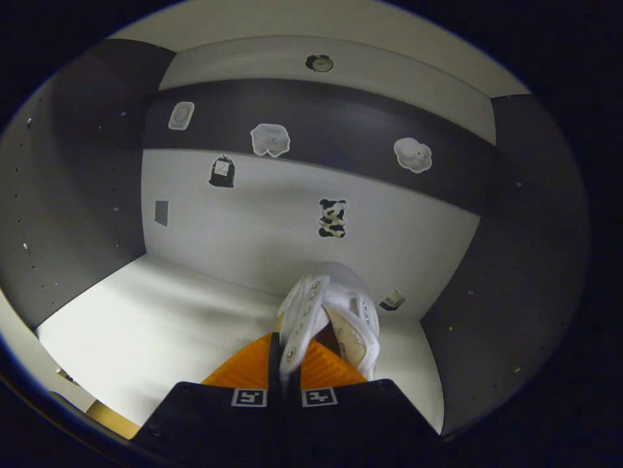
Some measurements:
(1) Let me know the depth of the surface at (210, 205).
Solution: 0.242 m
(2) Let me know the depth of the surface at (437, 301).
Solution: 0.264 m
(3) Let me know the depth of the surface at (398, 346).
Solution: 0.224 m
(4) Let me know the depth of the surface at (259, 303).
Solution: 0.260 m
